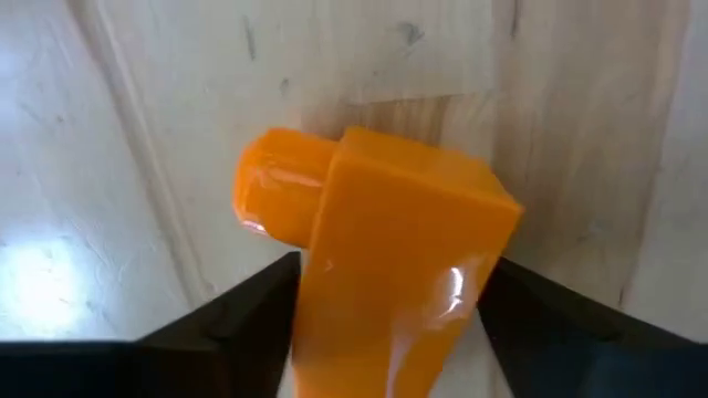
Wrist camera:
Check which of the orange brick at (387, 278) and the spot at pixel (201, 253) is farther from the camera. the spot at pixel (201, 253)
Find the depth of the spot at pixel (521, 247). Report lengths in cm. 10.4 cm
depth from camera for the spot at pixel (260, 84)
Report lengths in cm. 9.2 cm
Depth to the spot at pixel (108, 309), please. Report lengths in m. 0.125 m
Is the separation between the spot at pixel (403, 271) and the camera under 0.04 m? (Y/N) N
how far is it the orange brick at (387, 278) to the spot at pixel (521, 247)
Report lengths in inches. 1.9 in
